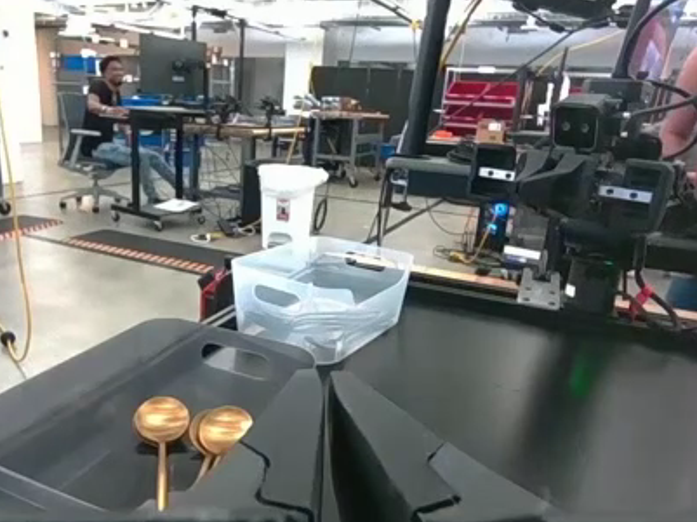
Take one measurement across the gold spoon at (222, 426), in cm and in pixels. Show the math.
Physical span: about 3.6 cm
Endpoints: (203, 446), (240, 409)
Span in the image = sqrt((240 - 203)^2 + (446 - 409)^2) = 52 px
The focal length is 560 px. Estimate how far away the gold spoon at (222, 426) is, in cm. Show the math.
Depth = focal length * physical span / span in the image = 560 * 3.6 / 52 = 38.8 cm
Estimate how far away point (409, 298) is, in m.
0.75
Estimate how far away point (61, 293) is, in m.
3.07
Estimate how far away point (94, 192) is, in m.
5.12
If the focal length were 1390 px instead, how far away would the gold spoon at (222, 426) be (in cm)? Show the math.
Depth = focal length * physical span / span in the image = 1390 * 3.6 / 52 = 96.2 cm
